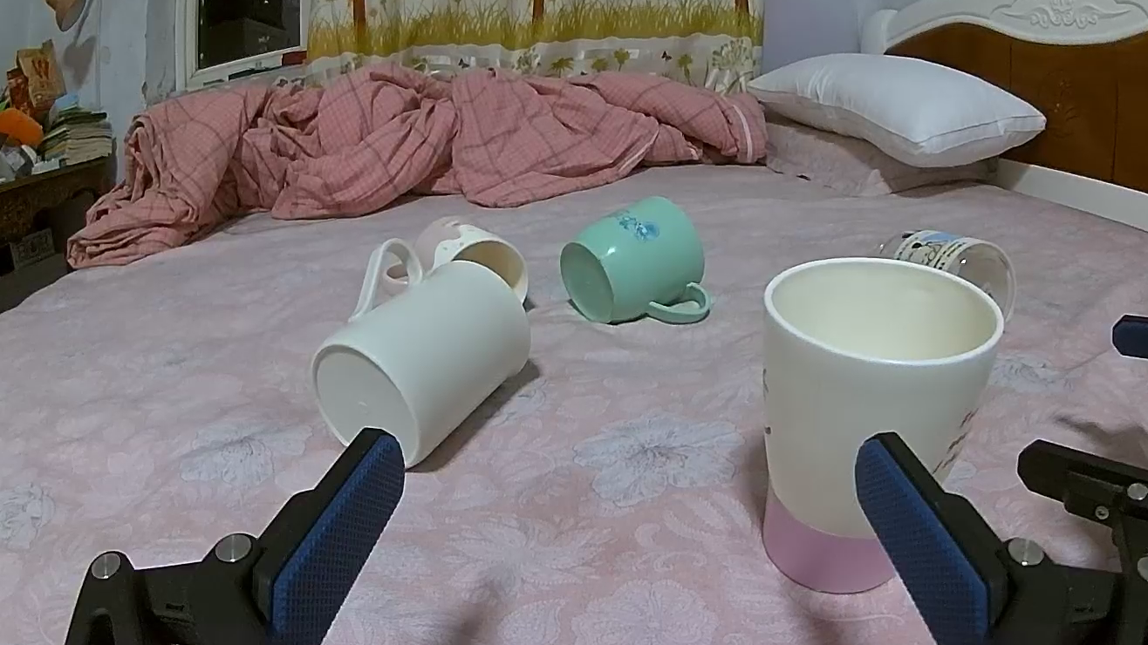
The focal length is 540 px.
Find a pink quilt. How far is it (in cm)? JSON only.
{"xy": [567, 639], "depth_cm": 14.7}
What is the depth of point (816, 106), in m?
1.073
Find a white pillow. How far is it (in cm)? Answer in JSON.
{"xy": [931, 115], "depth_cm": 79.3}
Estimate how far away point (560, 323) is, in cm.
43.1
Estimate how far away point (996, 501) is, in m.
0.179
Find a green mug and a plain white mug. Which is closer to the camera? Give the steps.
Green mug: at (639, 261), depth ≈ 40.8 cm
Plain white mug: at (412, 363), depth ≈ 23.2 cm
Comparison: 23.2 < 40.8
Closer: plain white mug
